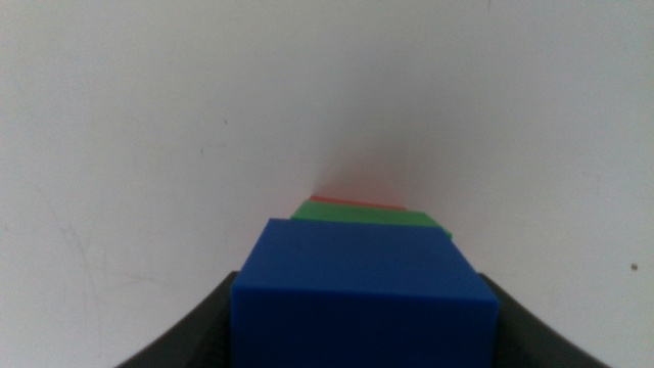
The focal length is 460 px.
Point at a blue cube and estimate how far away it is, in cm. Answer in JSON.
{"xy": [363, 291], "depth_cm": 10.1}
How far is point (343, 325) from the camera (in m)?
0.101
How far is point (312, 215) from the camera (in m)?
0.210
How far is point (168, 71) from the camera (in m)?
0.231
